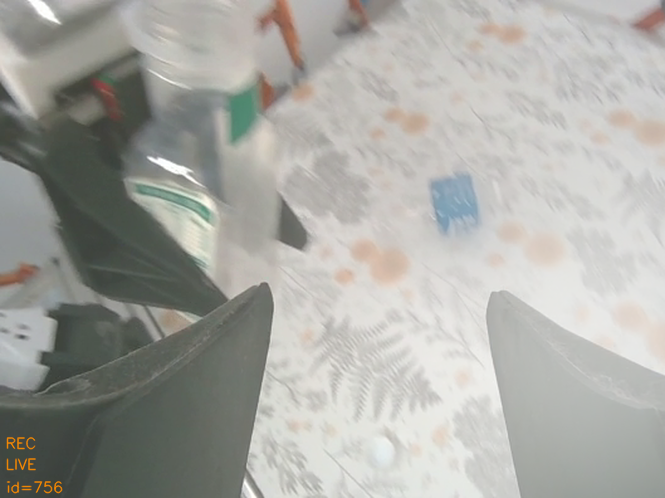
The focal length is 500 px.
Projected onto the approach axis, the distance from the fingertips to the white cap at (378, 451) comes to 65 mm.
